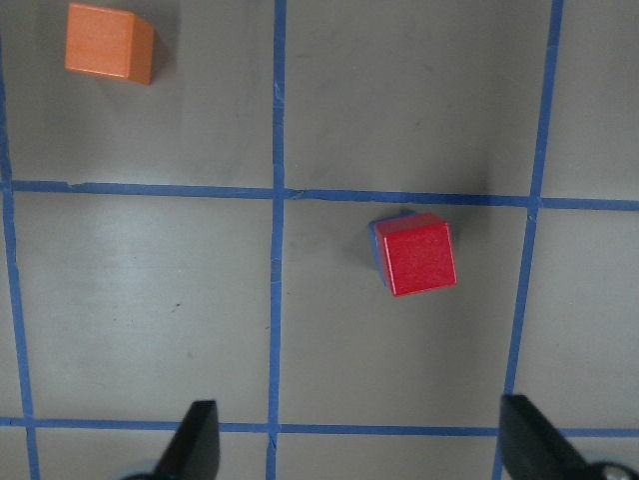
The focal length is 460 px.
Input: Report the depth value at point (x=57, y=386). Roughly is fine. Tell me briefly.
Output: Point (x=57, y=386) sits 18 inches from the camera.
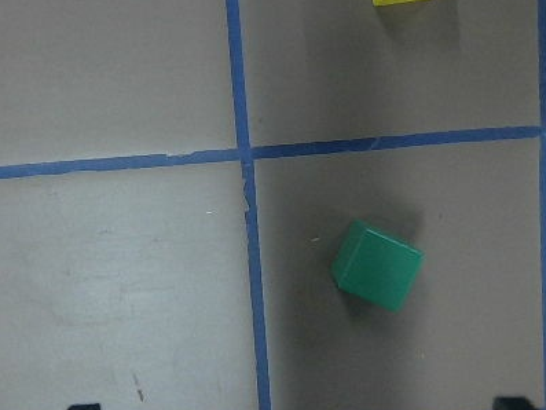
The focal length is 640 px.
Input: Report the depth value at point (x=58, y=215). Roughly is fine. Tell me briefly.
Output: Point (x=58, y=215) sits 20 inches from the camera.
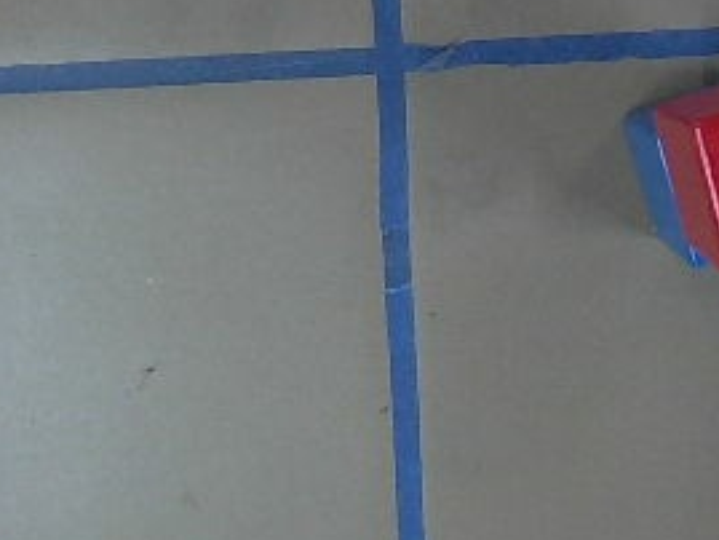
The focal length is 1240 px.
Input: Report the depth value at point (x=680, y=538). Roughly is fine. Tell me briefly.
Output: Point (x=680, y=538) sits 19 inches from the camera.
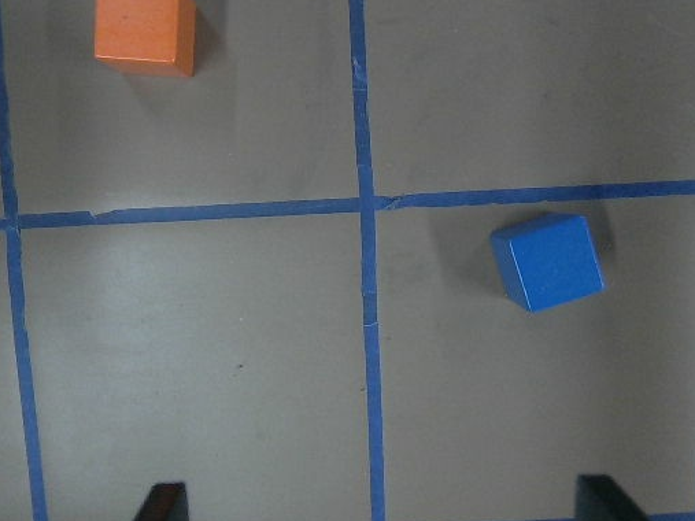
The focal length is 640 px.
Input: Report the depth value at point (x=295, y=135). Roughly is fine. Tell me briefly.
Output: Point (x=295, y=135) sits 17 inches from the camera.
